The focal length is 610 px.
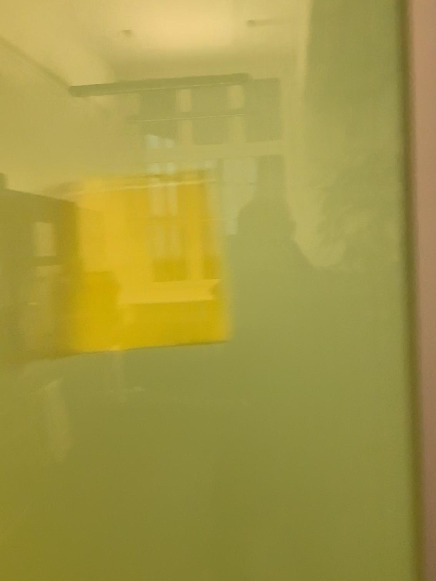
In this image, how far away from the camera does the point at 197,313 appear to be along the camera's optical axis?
81cm

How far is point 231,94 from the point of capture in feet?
2.54

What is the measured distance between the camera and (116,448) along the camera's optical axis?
83cm

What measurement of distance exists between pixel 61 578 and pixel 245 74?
720 mm

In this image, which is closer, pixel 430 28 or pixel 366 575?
pixel 430 28

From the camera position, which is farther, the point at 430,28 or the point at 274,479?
the point at 274,479

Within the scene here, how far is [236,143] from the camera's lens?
78cm

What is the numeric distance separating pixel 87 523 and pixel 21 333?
275 millimetres

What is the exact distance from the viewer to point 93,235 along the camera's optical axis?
0.81 m

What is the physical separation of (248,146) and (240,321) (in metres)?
0.23

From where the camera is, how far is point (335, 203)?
77 centimetres

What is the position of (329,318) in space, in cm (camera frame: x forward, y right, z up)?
(78, 14, -4)

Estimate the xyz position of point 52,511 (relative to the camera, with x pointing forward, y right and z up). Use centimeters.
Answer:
(85, -23, -30)

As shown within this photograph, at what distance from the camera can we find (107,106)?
794 mm

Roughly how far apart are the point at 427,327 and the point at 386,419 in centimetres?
13

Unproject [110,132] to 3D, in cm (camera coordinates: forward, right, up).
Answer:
(80, -14, 21)

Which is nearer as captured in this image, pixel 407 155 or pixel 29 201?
pixel 407 155

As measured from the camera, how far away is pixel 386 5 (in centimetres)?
74

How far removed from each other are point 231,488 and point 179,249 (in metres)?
0.33

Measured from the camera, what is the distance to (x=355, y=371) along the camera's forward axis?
2.57ft

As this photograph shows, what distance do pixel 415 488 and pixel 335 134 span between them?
466 millimetres
